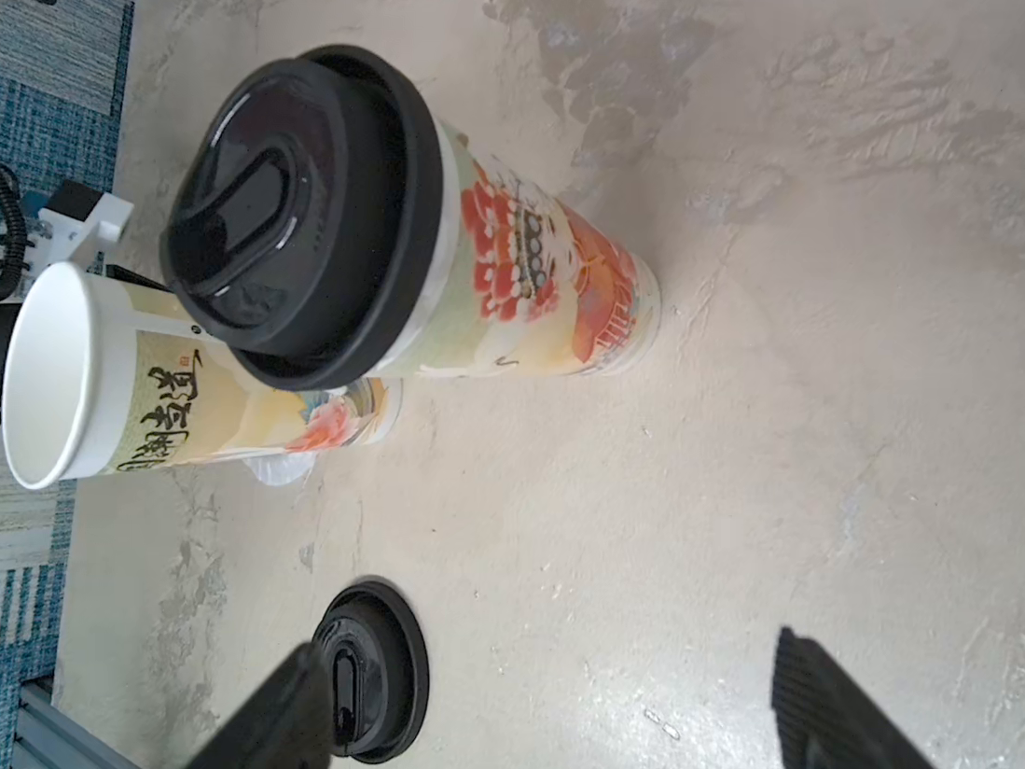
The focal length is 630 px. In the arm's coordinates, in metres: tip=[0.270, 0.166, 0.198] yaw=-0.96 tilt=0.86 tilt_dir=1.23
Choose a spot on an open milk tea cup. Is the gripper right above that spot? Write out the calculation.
Open milk tea cup: pixel (133, 372)
Where the gripper would land: (822, 552)
Error right in the picture: about -0.226 m
Error up in the picture: about 0.063 m
Picture right, in the arm's axes = (cos(yaw), sin(yaw)) = (cos(-0.96), sin(-0.96)) = (0.574, -0.819)
Picture up, in the arm's axes = (-sin(yaw), cos(yaw)) = (0.819, 0.574)
Move = error right * picture right + error up * picture up = -0.226 * (0.574, -0.819) + 0.063 * (0.819, 0.574) = (-0.078, 0.221) m
Target = tip + move = (0.270, 0.166) + (-0.078, 0.221) = (0.192, 0.387) m
Length of the move = sqrt((-0.078)^2 + 0.221^2) = 0.234 m
Lined up (within 0.02 m)? 0.234 >= 0.02, so no
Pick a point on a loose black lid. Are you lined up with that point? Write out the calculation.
Loose black lid: pixel (380, 674)
Where the gripper would land: (822, 552)
Error right in the picture: about -0.228 m
Error up in the picture: about -0.075 m
Picture right, in the arm's axes = (cos(yaw), sin(yaw)) = (cos(-0.96), sin(-0.96)) = (0.574, -0.819)
Picture up, in the arm's axes = (-sin(yaw), cos(yaw)) = (0.819, 0.574)
Move = error right * picture right + error up * picture up = -0.228 * (0.574, -0.819) + (-0.075) * (0.819, 0.574) = (-0.192, 0.144) m
Target = tip + move = (0.270, 0.166) + (-0.192, 0.144) = (0.078, 0.310) m
Length of the move = sqrt((-0.192)^2 + 0.144^2) = 0.240 m
Lined up (within 0.02 m)? 0.240 >= 0.02, so no
